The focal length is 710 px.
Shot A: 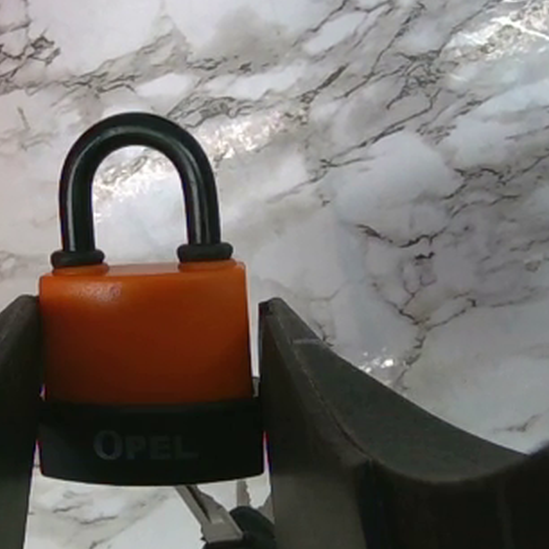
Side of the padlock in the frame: left.
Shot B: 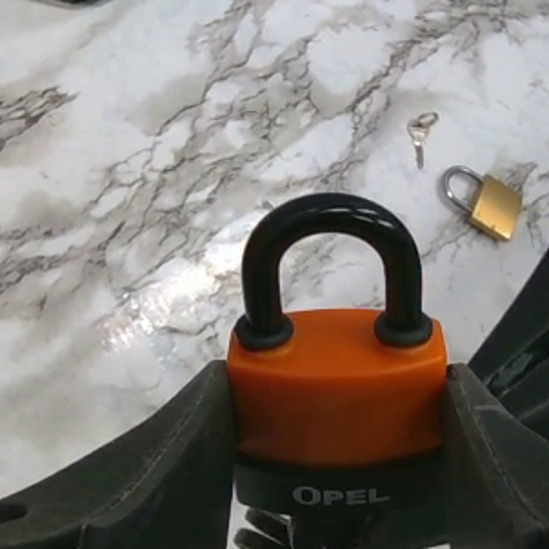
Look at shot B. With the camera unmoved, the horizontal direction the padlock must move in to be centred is left.
